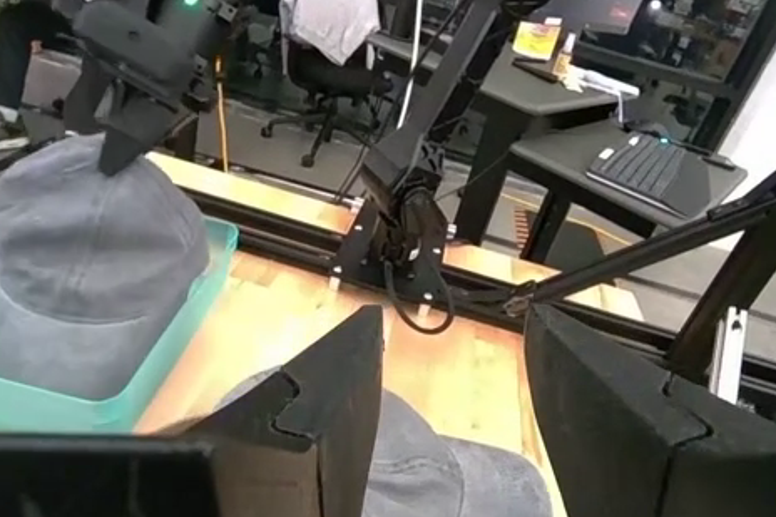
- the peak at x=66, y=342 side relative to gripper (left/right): Left
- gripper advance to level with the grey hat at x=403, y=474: 18.2 centimetres
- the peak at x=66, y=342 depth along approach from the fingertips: 25.1 centimetres
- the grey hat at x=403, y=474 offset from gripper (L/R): Left: 0.3 centimetres
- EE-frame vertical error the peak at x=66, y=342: Down: 15.4 centimetres
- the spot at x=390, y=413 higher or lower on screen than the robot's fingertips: Lower
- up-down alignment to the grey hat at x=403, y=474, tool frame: Down: 21.0 centimetres
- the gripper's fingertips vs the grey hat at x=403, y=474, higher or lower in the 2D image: Higher
